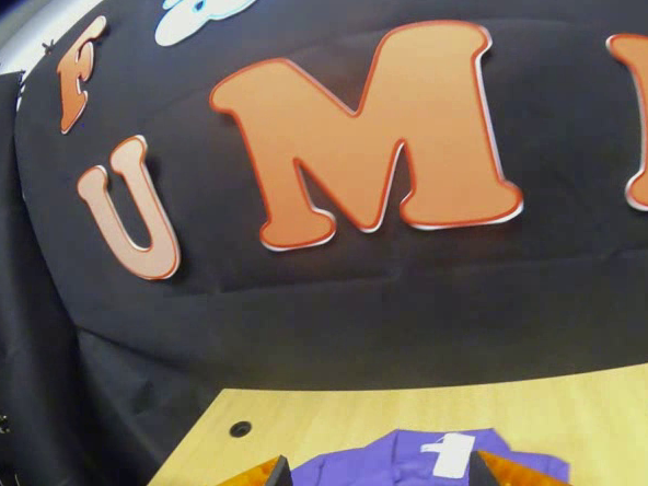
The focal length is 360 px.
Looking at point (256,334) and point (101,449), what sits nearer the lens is point (256,334).
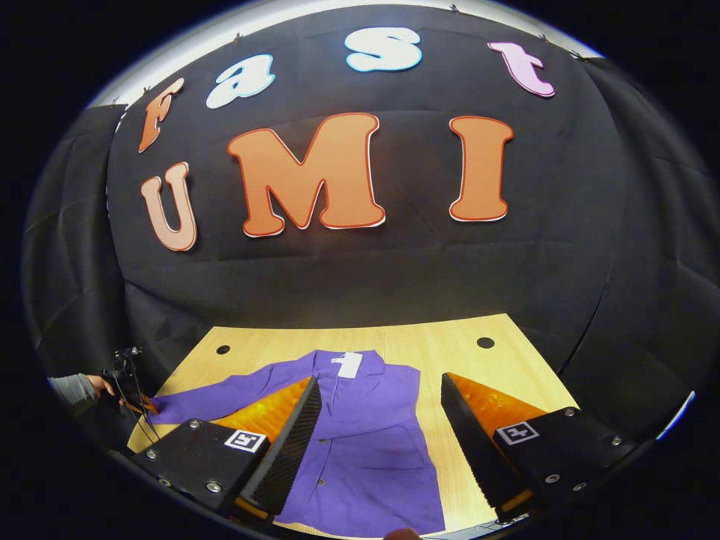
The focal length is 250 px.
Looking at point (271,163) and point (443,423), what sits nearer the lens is point (443,423).
